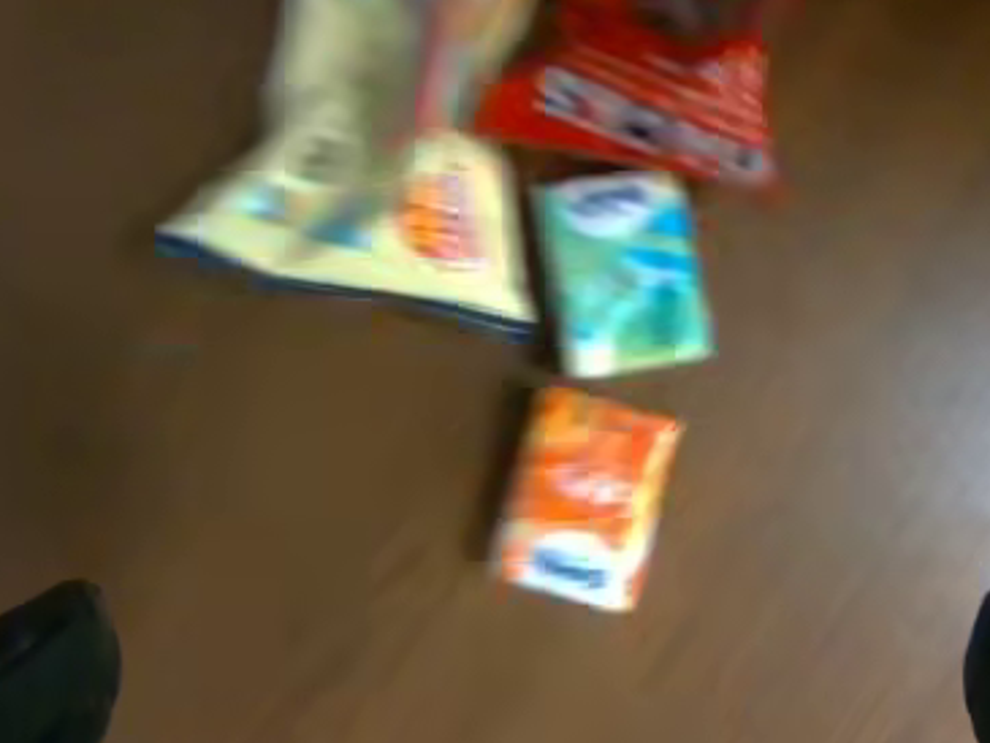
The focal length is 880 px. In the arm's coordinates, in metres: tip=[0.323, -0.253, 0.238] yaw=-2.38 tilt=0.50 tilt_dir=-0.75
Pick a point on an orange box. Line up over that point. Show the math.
Orange box: at (589, 497)
Going straight down, the gripper lands at: (561, 444)
Offset right in the picture ≈ 0.010 m
Offset up in the picture ≈ -0.020 m
Picture right, in the arm's axes = (cos(yaw), sin(yaw)) = (cos(-2.38), sin(-2.38)) = (-0.724, -0.690)
Picture up, in the arm's axes = (-sin(yaw), cos(yaw)) = (0.690, -0.724)
Move = offset right · picture right + offset up · picture up = 0.010 · (-0.724, -0.690) + (-0.020) · (0.690, -0.724) = (-0.021, 0.008) m
Target = tip + move = (0.323, -0.253) + (-0.021, 0.008) = (0.302, -0.245) m
Distance to move = √((-0.021)² + 0.008²) = 0.022 m
Already lined up (within 0.02 m)? 0.022 ≥ 0.02, so no
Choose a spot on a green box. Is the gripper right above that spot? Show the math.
Green box: at (622, 269)
Going straight down, the gripper lands at: (561, 444)
Offset right in the picture ≈ 0.022 m
Offset up in the picture ≈ 0.066 m
Picture right, in the arm's axes = (cos(yaw), sin(yaw)) = (cos(-2.38), sin(-2.38)) = (-0.724, -0.690)
Picture up, in the arm's axes = (-sin(yaw), cos(yaw)) = (0.690, -0.724)
Move = offset right · picture right + offset up · picture up = 0.022 · (-0.724, -0.690) + 0.066 · (0.690, -0.724) = (0.030, -0.063) m
Target = tip + move = (0.323, -0.253) + (0.030, -0.063) = (0.353, -0.316) m
Distance to move = √(0.030² + (-0.063)²) = 0.070 m
Lined up (within 0.02 m)? 0.070 ≥ 0.02, so no
